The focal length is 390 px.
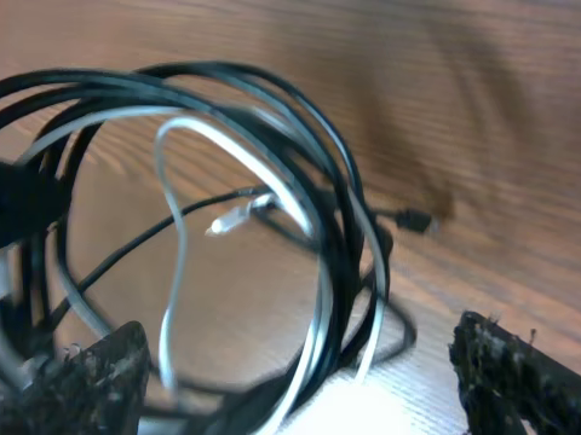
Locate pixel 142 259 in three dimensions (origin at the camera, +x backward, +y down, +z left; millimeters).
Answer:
(-382, 41, 144)

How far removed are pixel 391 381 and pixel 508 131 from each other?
0.573 feet

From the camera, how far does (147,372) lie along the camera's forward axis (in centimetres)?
9.7

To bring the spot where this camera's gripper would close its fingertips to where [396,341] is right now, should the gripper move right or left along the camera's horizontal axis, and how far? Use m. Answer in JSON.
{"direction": "right", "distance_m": 0.069}

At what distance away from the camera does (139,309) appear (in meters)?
0.371

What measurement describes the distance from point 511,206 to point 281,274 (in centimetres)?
16.4

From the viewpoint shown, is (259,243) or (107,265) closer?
(259,243)

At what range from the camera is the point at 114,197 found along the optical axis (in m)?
0.419

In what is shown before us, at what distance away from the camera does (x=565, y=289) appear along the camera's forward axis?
8.47 inches

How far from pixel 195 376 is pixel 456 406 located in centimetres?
20.2

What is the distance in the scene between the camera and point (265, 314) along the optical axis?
304 millimetres

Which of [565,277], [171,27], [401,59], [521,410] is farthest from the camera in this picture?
[171,27]

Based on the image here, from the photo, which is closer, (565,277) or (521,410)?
(521,410)

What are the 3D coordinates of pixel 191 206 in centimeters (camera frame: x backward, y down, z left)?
(-36.2, -1.1, 9.1)

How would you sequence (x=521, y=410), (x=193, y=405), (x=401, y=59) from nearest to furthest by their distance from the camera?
(x=521, y=410)
(x=401, y=59)
(x=193, y=405)

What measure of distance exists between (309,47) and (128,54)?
24.4cm

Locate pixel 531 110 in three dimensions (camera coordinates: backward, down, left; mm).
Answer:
(-239, -66, -148)

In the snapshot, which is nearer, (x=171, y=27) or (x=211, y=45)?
(x=211, y=45)

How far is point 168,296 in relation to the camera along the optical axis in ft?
1.167

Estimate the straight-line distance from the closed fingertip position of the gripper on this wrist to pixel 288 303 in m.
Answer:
0.204

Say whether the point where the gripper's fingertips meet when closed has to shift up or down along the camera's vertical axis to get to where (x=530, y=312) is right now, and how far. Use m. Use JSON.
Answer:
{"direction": "down", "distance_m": 0.019}

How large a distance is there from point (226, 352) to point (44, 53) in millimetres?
520

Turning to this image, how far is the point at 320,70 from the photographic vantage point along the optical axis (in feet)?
1.051

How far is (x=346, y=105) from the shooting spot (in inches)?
11.91

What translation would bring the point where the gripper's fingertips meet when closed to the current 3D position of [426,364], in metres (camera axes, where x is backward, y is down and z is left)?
(-0.148, 0.057, -0.085)

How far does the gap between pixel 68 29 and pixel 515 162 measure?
1.905 feet

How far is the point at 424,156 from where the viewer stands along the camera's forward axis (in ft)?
0.874
